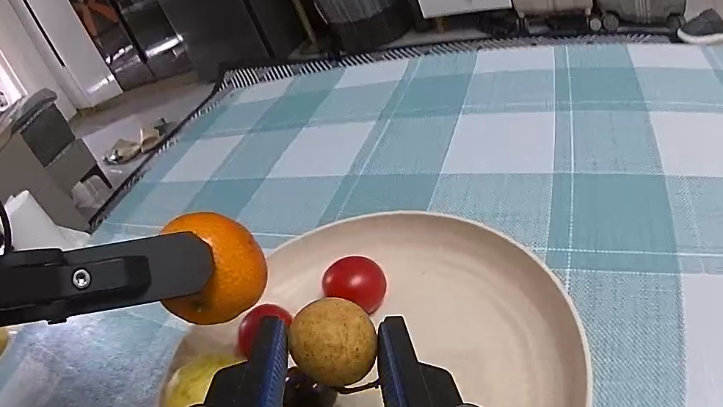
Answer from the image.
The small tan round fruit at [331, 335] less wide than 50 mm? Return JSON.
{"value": true}
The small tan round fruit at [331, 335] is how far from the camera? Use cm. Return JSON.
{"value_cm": 12.7}
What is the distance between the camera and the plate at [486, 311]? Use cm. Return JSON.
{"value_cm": 21.3}
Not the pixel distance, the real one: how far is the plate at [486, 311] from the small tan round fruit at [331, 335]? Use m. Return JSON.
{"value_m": 0.116}
